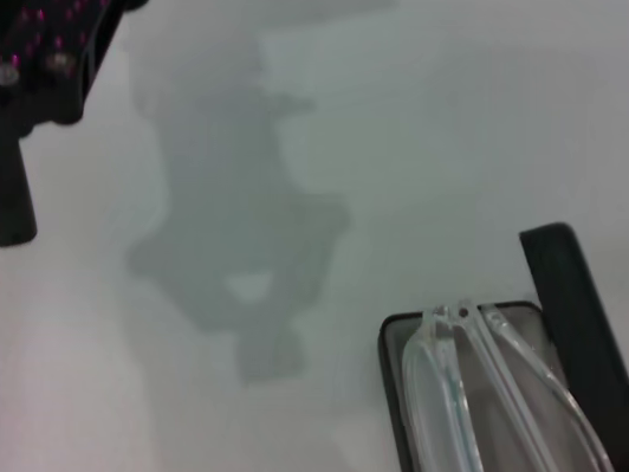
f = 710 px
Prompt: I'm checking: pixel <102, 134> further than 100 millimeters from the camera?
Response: yep

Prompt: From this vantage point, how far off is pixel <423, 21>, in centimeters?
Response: approximately 39.6 centimeters

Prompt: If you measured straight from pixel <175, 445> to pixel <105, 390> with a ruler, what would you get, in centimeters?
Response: approximately 3.5 centimeters

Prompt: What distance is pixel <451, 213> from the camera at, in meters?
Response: approximately 0.331 meters

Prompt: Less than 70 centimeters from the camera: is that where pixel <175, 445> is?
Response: yep

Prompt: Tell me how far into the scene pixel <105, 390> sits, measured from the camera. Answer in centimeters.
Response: approximately 27.5 centimeters

